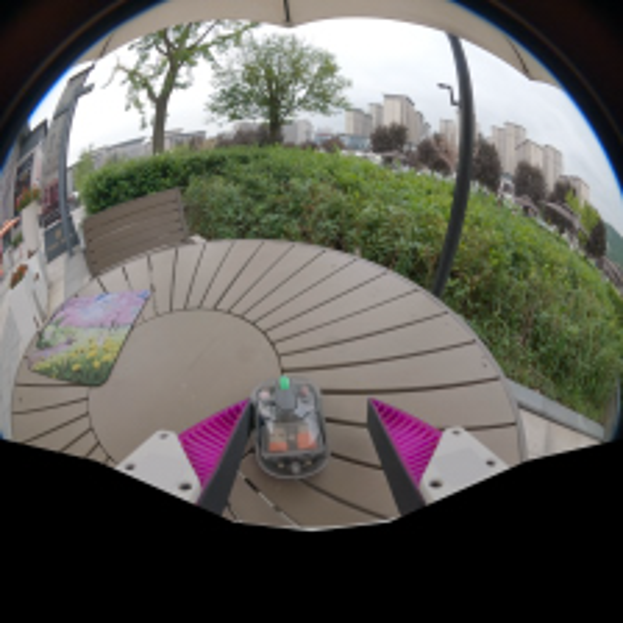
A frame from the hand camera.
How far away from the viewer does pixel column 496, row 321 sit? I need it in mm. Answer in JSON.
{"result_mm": 1290}

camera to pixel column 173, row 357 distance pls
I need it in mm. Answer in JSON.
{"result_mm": 255}

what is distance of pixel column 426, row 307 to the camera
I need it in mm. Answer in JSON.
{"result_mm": 374}

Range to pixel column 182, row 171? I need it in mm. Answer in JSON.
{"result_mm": 2772}

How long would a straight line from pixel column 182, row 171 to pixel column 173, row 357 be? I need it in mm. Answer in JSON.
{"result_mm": 3731}

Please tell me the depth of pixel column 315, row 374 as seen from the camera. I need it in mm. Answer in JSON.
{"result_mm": 255}

